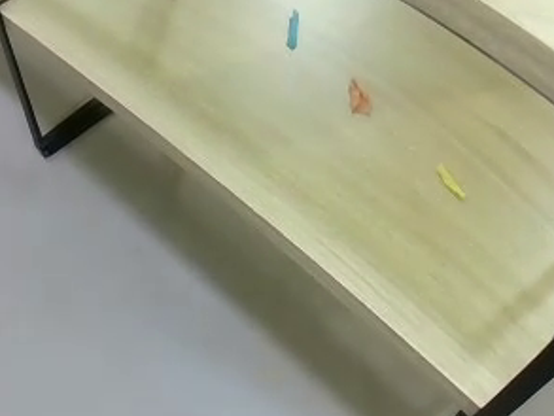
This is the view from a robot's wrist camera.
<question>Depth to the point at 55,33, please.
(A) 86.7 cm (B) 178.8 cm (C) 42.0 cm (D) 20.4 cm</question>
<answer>C</answer>
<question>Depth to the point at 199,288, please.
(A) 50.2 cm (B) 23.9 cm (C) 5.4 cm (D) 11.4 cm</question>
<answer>A</answer>
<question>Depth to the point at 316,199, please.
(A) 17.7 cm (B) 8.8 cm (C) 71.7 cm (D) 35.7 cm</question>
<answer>D</answer>
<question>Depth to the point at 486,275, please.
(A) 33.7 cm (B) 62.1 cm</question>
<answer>A</answer>
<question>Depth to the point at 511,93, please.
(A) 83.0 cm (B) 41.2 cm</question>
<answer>B</answer>
